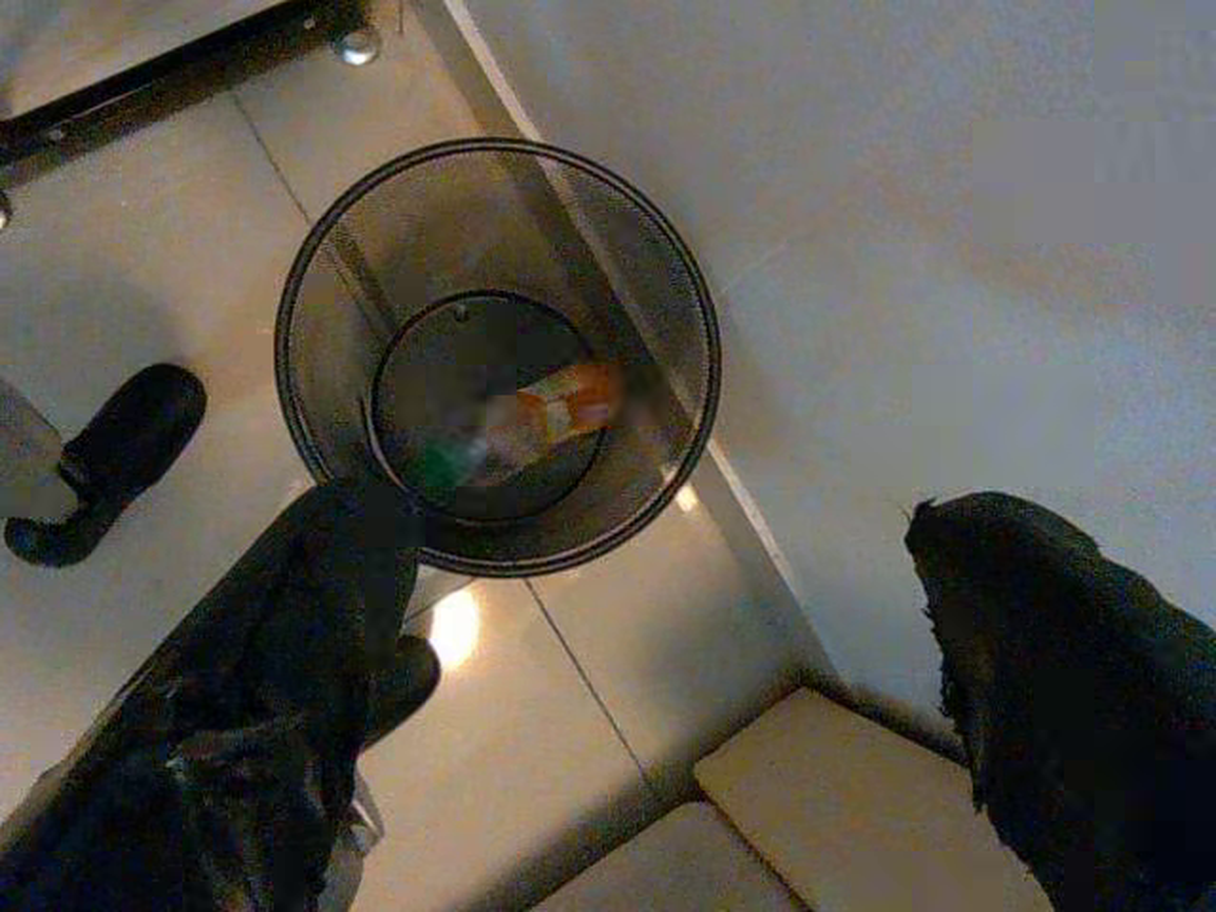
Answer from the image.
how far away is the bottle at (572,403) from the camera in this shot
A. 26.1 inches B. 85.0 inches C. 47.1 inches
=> A
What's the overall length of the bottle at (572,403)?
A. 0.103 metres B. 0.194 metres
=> B
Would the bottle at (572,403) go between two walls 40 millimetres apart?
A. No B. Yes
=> A
